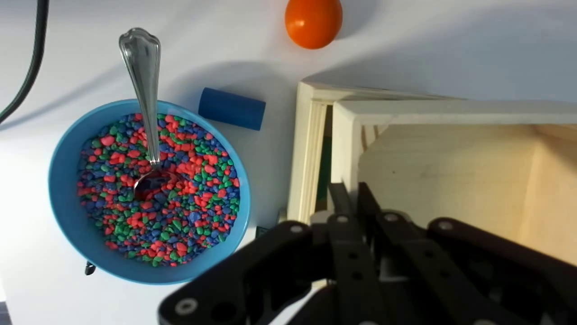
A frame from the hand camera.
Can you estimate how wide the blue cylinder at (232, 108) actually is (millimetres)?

29 millimetres.

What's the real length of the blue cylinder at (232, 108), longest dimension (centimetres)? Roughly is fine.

6 centimetres.

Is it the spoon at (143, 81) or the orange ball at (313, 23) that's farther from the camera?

The orange ball.

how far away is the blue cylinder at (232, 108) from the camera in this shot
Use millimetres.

312 millimetres.

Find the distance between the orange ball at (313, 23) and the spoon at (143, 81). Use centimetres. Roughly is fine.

15 centimetres.

